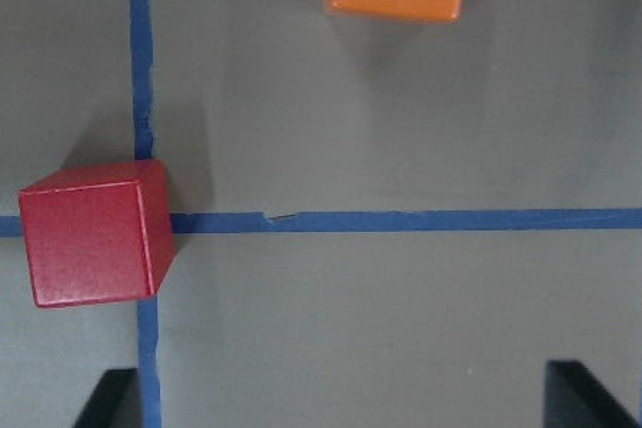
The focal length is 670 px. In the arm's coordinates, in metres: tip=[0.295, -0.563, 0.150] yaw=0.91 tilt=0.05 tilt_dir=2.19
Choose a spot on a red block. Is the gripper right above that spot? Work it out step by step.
Red block: at (96, 224)
Going straight down, the gripper lands at: (311, 239)
Gap right in the image ≈ -0.086 m
Gap up in the image ≈ 0.019 m
Image right, in the arm's axes = (cos(yaw), sin(yaw)) = (cos(0.91), sin(0.91)) = (0.614, 0.790)
Image up, in the arm's axes = (-sin(yaw), cos(yaw)) = (-0.790, 0.614)
Move = gap right × image right + gap up × image up = -0.086 × (0.614, 0.790) + 0.019 × (-0.790, 0.614) = (-0.068, -0.056) m
New position = tip + move = (0.295, -0.563) + (-0.068, -0.056) = (0.227, -0.619) m
Distance to move = √((-0.068)² + (-0.056)²) = 0.088 m
Lined up (within 0.02 m)? 0.088 ≥ 0.02, so no
